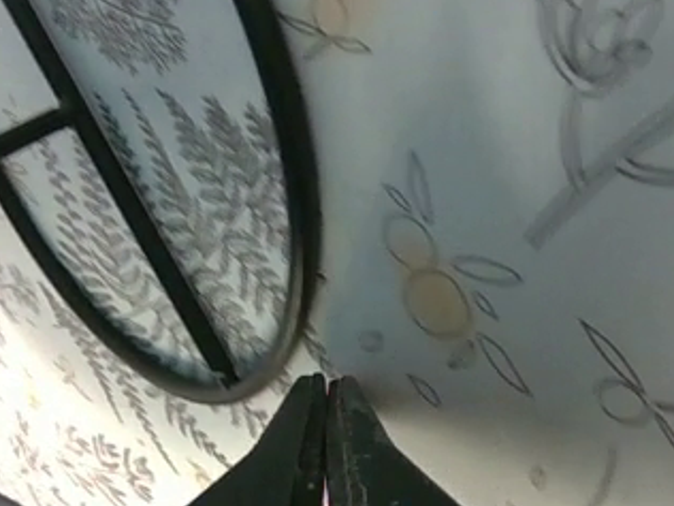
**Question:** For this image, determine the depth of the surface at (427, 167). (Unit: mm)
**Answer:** 113

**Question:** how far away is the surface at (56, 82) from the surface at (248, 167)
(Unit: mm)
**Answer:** 61

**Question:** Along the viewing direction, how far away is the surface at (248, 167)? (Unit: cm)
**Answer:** 14

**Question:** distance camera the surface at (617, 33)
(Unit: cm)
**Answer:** 9

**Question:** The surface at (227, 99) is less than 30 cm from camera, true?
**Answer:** yes

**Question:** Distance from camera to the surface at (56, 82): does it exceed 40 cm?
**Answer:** no

